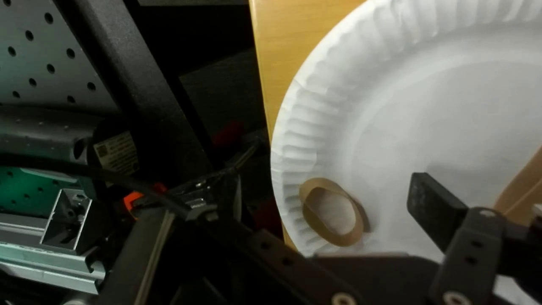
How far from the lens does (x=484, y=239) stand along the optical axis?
0.312ft

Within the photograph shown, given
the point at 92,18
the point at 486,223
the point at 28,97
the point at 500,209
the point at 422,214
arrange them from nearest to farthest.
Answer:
the point at 486,223 → the point at 422,214 → the point at 500,209 → the point at 92,18 → the point at 28,97

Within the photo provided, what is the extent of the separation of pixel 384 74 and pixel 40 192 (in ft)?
1.020

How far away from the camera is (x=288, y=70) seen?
0.186m

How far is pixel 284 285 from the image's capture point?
0.253 ft

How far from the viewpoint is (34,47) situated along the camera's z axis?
0.728 ft

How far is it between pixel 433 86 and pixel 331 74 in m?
0.053

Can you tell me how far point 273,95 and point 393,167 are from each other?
0.086 meters

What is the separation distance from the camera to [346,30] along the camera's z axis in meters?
0.158

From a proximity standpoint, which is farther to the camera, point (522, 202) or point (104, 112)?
point (104, 112)

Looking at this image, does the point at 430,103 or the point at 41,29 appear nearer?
the point at 430,103

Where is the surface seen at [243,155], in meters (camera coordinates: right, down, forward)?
(-0.021, 0.002, 0.237)

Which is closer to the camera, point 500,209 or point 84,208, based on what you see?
point 500,209

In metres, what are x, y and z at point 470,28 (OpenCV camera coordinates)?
(0.096, -0.059, 0.149)

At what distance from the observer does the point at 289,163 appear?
199 mm

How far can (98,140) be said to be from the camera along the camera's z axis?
193mm

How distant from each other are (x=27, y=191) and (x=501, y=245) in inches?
14.18

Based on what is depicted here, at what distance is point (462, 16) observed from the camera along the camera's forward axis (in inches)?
5.80

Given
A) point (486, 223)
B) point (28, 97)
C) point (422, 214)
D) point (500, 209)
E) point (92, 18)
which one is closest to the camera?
point (486, 223)

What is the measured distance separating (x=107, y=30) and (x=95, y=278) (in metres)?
0.192

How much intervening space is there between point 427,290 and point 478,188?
4.90 inches

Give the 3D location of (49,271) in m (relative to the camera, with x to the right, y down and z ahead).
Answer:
(-0.188, 0.101, 0.264)

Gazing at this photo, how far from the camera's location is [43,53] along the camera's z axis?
0.221 metres
